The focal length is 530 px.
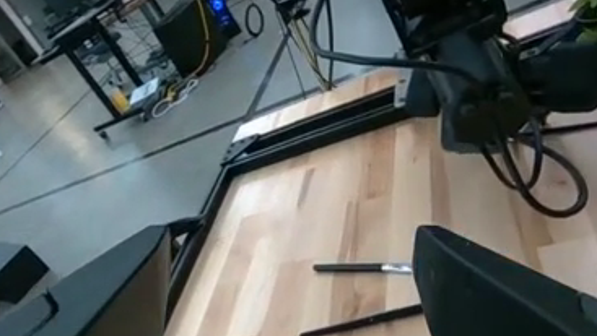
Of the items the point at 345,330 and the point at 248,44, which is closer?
the point at 345,330

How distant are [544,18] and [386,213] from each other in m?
0.39

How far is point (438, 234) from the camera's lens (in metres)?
0.10

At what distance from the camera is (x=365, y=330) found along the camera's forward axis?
0.48 meters

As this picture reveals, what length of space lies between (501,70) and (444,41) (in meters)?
0.05

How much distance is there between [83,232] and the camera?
3.24 meters

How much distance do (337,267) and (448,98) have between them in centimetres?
22.1

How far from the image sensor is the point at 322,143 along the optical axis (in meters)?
0.78

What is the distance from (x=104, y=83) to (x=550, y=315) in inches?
202.95

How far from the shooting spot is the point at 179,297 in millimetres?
648

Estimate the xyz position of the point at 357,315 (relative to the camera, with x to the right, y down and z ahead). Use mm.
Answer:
(53, 136, 495)

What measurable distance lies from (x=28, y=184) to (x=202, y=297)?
4680mm

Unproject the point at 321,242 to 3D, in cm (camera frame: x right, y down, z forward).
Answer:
(2.4, 8.5, 60.6)

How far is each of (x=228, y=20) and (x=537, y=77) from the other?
4896mm

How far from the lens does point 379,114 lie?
73.9 centimetres

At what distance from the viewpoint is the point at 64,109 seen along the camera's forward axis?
5.74 metres

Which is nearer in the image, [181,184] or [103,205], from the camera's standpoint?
[181,184]

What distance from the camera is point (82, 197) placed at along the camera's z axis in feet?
12.30

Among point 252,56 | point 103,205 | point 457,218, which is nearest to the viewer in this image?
point 457,218

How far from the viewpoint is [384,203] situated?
607 millimetres

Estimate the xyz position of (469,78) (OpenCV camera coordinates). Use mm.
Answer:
(123, -65, 394)

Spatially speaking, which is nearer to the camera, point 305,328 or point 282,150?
point 305,328

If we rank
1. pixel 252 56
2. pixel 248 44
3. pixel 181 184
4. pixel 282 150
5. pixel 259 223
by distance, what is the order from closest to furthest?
pixel 259 223
pixel 282 150
pixel 181 184
pixel 252 56
pixel 248 44
